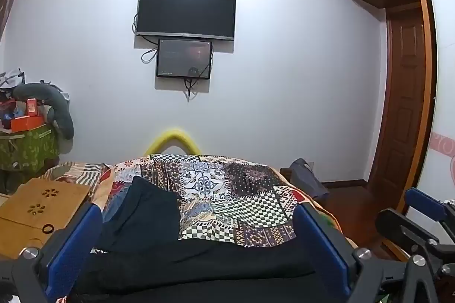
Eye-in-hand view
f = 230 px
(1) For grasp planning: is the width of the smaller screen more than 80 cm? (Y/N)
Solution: N
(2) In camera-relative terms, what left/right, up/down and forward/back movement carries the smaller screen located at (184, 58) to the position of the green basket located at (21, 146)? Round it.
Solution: left by 112 cm, down by 63 cm and back by 33 cm
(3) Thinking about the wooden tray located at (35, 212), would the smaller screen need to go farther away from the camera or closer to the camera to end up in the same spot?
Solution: closer
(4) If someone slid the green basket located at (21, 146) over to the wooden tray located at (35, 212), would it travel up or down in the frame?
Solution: down
